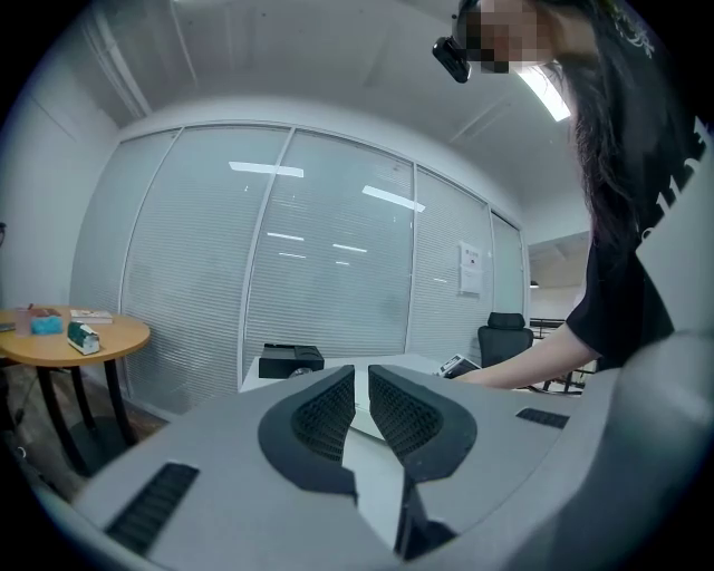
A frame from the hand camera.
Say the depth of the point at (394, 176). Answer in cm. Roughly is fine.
117 centimetres
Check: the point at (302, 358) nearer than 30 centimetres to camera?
No
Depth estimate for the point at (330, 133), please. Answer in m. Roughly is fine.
1.04 metres
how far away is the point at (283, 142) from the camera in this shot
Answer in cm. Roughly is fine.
95 centimetres
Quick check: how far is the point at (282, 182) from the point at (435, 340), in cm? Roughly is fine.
156 centimetres
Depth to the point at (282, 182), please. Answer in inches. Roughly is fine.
37 inches
